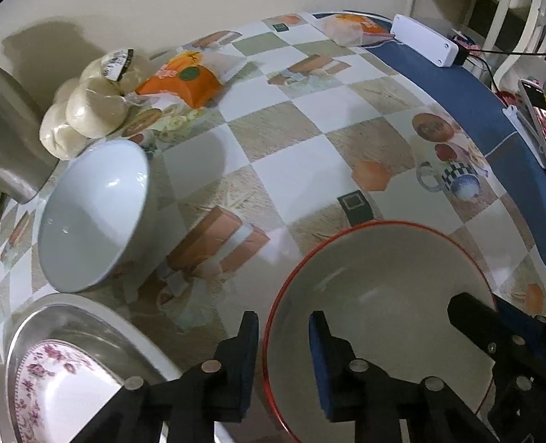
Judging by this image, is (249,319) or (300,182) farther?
(300,182)

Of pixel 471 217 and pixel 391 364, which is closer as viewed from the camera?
pixel 391 364

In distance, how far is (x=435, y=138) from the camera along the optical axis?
0.20 m

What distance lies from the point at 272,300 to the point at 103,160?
0.556 ft

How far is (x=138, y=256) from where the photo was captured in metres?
0.14

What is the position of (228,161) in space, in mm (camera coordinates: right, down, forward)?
(-37, -51, 206)

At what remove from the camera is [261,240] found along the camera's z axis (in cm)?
17.3

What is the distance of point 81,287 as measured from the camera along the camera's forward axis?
113 mm

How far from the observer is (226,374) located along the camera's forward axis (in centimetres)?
7.2

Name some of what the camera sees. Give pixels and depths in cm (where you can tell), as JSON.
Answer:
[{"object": "orange packet", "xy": [183, 78], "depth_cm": 21.8}, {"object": "white bowl", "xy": [92, 218], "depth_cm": 17.8}, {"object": "floral plate", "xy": [59, 383]}, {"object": "steel basin", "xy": [88, 305], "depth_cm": 10.2}, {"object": "white box", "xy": [426, 41]}, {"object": "chequered tablecloth", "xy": [290, 136], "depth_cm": 21.1}]

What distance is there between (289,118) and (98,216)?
190mm

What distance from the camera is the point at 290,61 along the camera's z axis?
271mm

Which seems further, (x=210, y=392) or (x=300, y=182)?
(x=300, y=182)

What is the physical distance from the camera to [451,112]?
0.22m

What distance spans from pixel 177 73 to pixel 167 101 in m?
0.05

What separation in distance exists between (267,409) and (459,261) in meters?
0.14

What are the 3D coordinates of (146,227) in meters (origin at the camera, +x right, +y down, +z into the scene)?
(-0.077, 0.002, 0.140)

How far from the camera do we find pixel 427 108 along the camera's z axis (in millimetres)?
219
